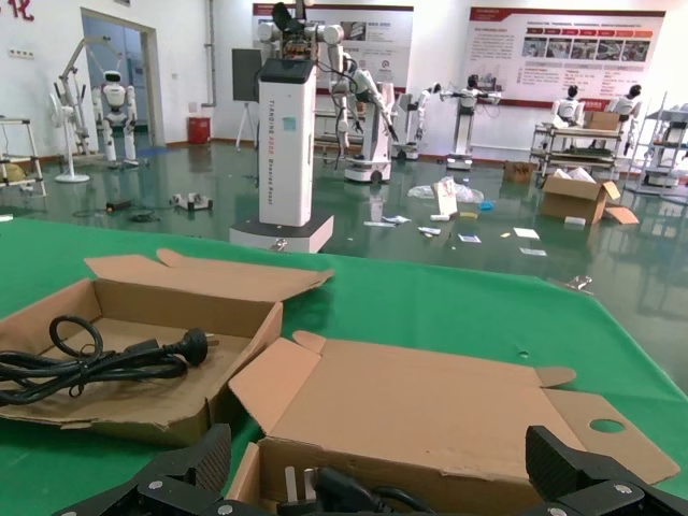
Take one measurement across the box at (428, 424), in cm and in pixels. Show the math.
Real span ≈ 29.9 cm
Opposite edges: (255, 418), (641, 433)
Span in pixels = sqrt((641 - 255)^2 + (433 - 418)^2) = 386 px
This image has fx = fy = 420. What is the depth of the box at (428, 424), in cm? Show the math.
Distance from the camera = focal length * real span / span in pixels = 420 * 29.9 / 386 = 32.5 cm
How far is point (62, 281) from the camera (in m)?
0.63
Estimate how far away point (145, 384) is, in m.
0.41
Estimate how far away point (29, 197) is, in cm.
425.7
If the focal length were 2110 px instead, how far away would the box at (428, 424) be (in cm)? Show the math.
Distance from the camera = focal length * real span / span in pixels = 2110 * 29.9 / 386 = 163.4 cm
